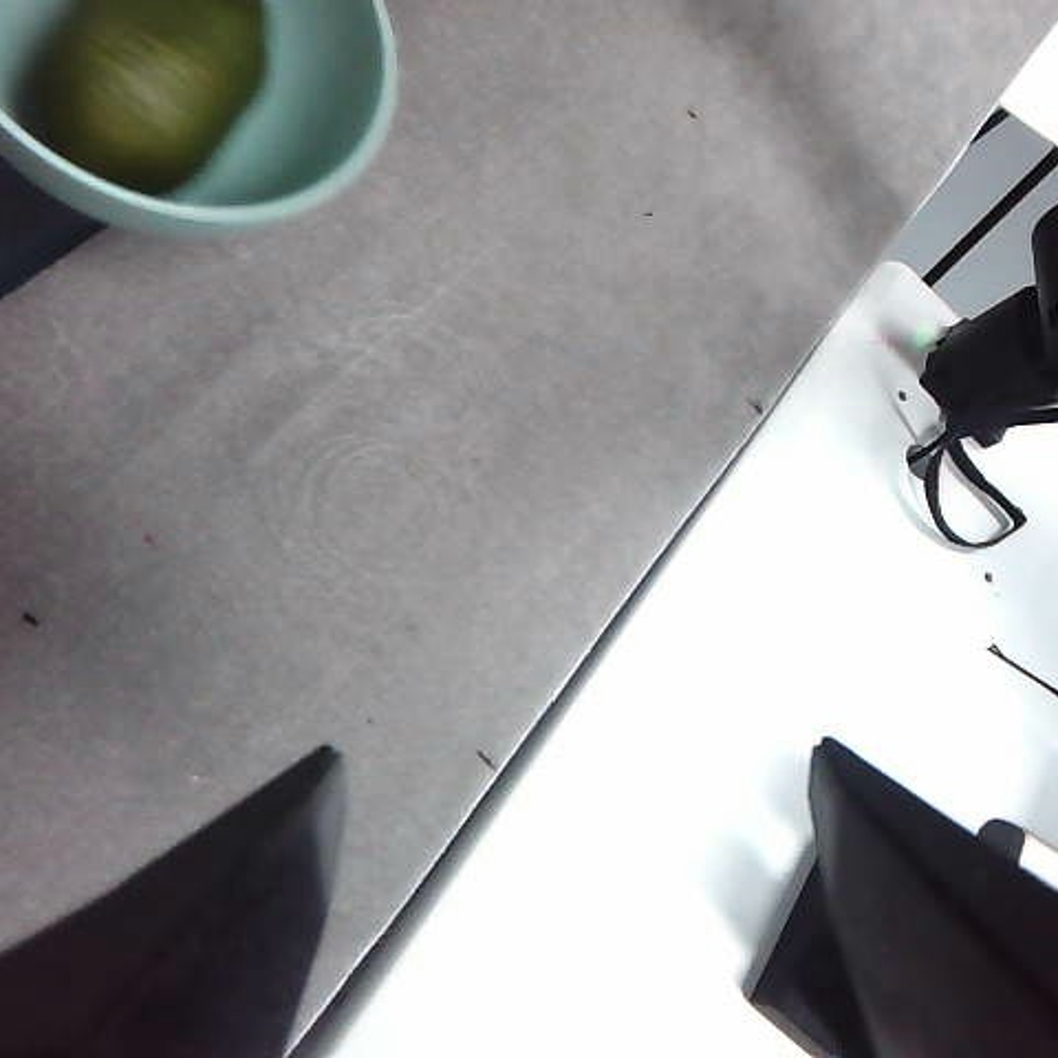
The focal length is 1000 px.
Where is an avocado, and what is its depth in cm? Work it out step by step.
Position in the image: (150, 82)
Endpoints: (25, 98), (252, 98)
Size in pixels = 252 - 25 = 227 px
Actual size ≈ 7.3 cm
Depth = focal length × actual size / size in pixels = 1000 × 7.3 / 227 = 32.2 cm
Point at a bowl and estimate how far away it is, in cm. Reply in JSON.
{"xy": [289, 142], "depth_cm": 35.8}
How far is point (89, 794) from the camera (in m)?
0.311
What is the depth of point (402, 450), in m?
0.393
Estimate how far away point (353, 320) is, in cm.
39.9
